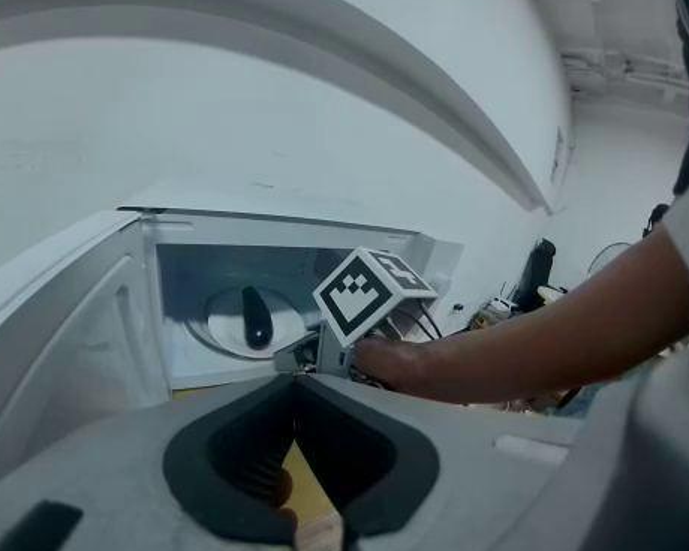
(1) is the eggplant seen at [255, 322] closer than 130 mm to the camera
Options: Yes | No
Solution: No
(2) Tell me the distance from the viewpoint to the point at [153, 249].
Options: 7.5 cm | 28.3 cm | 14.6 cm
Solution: 14.6 cm
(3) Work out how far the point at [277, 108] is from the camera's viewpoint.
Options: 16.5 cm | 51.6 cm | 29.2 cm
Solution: 51.6 cm
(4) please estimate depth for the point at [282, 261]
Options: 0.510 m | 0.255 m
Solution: 0.510 m
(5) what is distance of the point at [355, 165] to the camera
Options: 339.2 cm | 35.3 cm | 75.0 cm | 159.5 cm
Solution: 75.0 cm
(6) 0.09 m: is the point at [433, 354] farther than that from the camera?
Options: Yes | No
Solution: Yes
